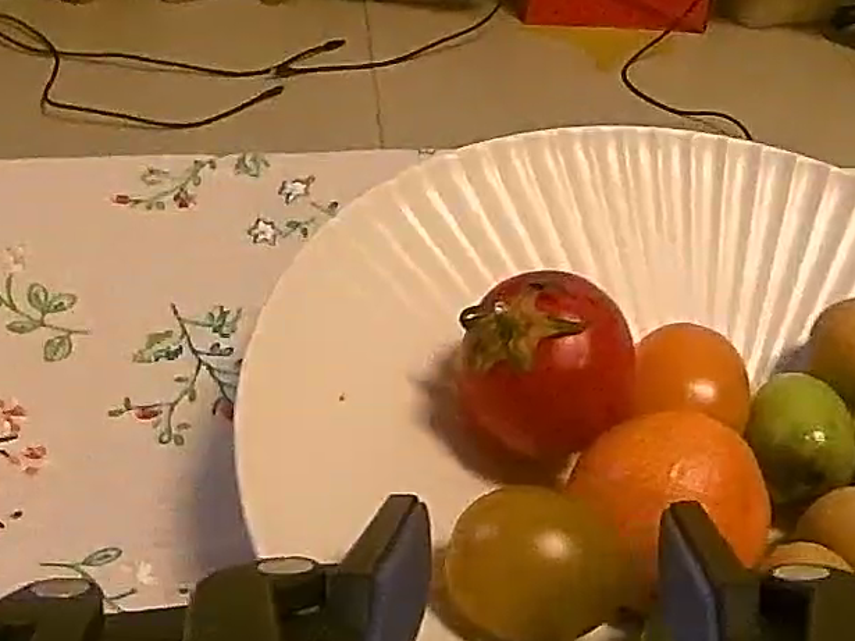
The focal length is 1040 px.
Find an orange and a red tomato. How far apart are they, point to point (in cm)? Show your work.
Orange: at (670, 455), depth: about 19.2 cm
Red tomato: at (547, 355), depth: about 20.0 cm
Offset across the image: about 3.0 cm
Depth offset = 20.0 - 19.2 = 0.8 cm
Distance = sqrt(offset across the image^2 + depth offset^2) = sqrt(3.0^2 + 0.8^2) = 3.1 cm
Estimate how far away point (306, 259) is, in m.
0.219
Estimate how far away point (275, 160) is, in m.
0.304
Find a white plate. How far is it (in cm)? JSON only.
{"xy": [709, 230], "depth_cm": 27.3}
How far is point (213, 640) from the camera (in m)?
0.087
